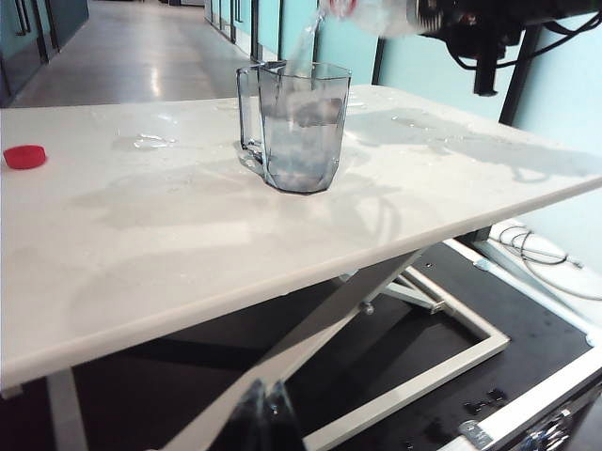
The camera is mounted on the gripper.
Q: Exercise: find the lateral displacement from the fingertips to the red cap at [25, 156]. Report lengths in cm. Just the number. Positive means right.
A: -25
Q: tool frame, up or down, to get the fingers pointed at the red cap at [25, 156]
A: down
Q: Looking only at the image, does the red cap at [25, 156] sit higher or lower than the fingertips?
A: higher
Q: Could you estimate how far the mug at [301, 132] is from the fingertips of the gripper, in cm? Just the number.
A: 29
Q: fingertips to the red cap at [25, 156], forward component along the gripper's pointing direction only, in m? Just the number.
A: 0.30
